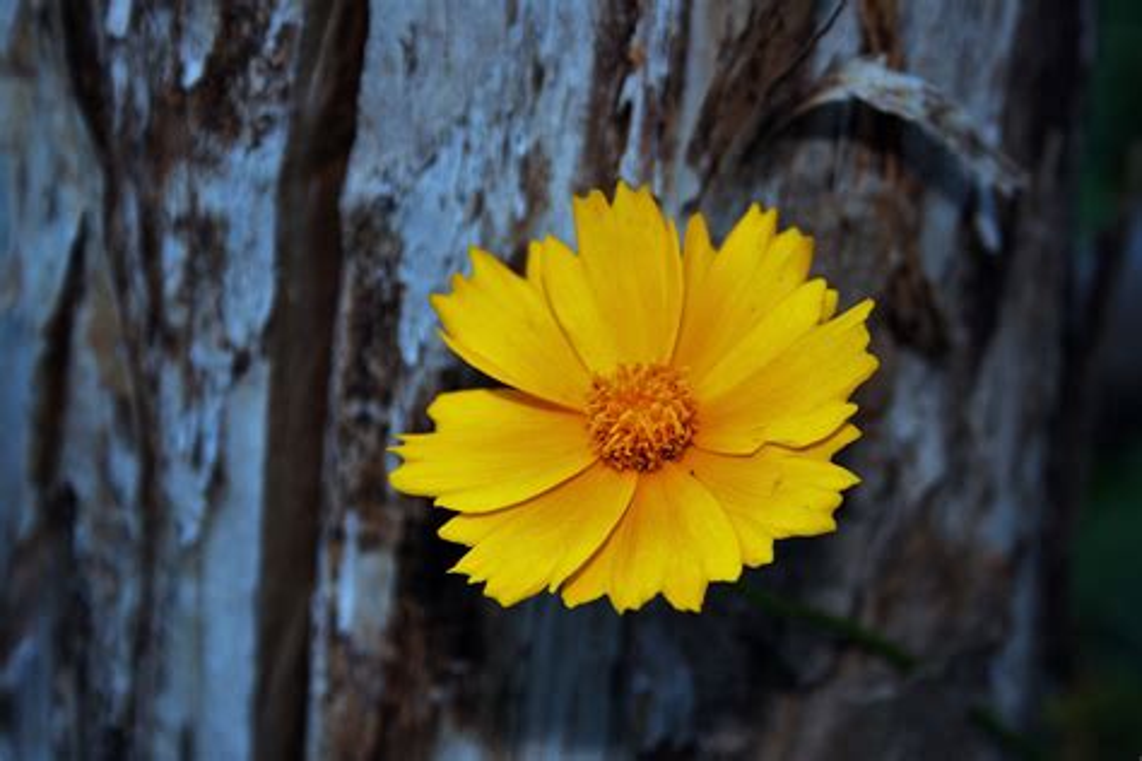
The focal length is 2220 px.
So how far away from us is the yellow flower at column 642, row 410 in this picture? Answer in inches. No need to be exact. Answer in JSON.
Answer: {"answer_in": 9}
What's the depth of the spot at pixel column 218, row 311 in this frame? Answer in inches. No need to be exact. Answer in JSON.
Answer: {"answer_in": 10}
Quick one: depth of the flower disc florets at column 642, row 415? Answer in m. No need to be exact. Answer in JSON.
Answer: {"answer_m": 0.24}
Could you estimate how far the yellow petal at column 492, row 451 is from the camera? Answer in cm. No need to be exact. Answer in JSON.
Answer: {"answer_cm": 24}
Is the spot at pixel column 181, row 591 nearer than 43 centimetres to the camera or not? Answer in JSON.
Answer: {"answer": true}
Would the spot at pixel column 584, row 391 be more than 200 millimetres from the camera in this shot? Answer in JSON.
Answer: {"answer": true}
